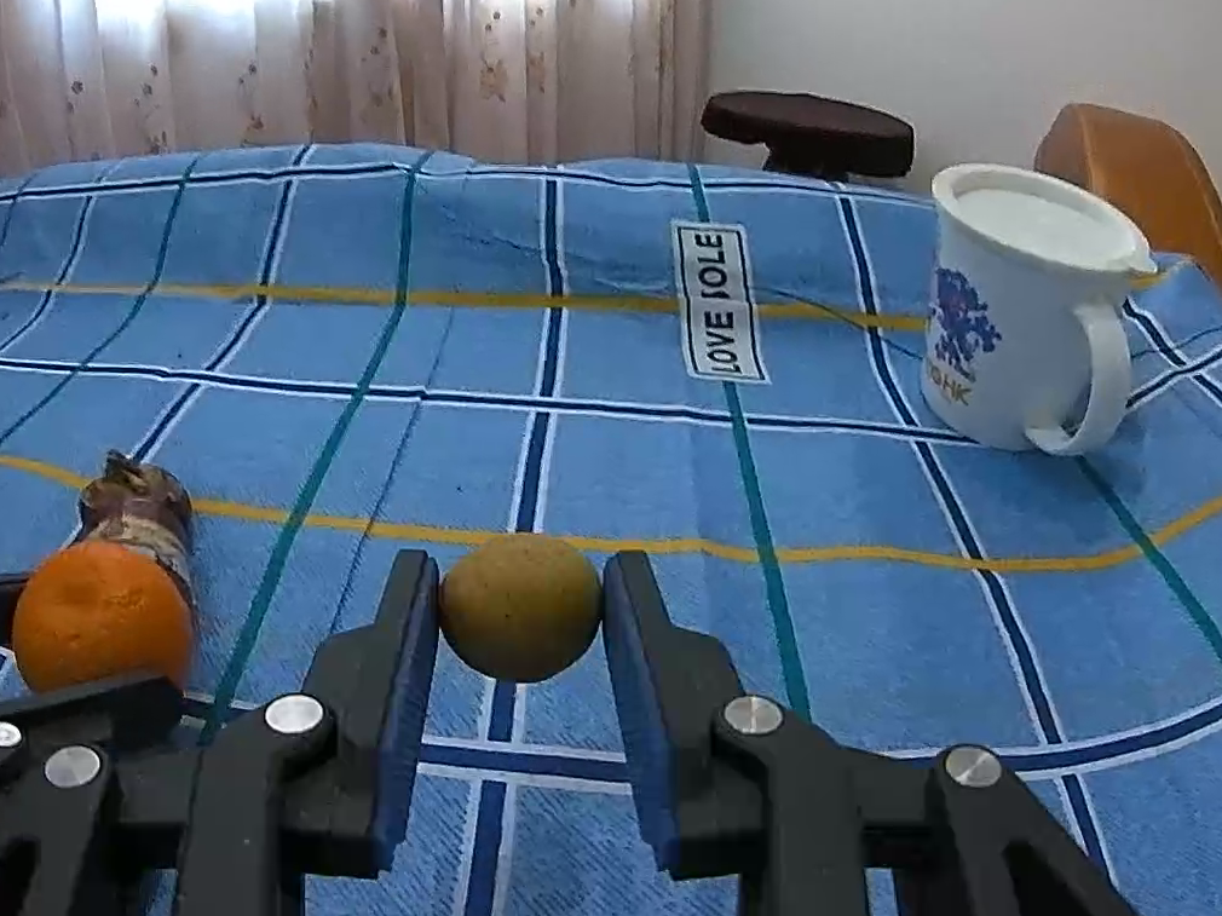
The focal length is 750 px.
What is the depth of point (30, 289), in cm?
40.1
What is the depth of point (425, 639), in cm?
10.2
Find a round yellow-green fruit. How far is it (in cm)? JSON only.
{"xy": [522, 608], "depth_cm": 11.2}
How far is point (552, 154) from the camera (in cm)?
189.2
